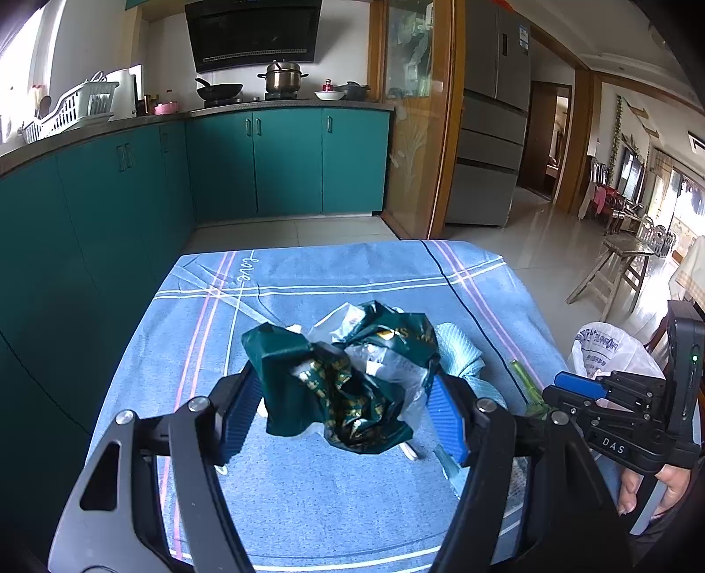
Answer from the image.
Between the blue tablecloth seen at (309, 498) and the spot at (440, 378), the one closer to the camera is the spot at (440, 378).
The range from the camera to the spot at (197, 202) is 1.51 metres.
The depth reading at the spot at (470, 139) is 1.45 metres.
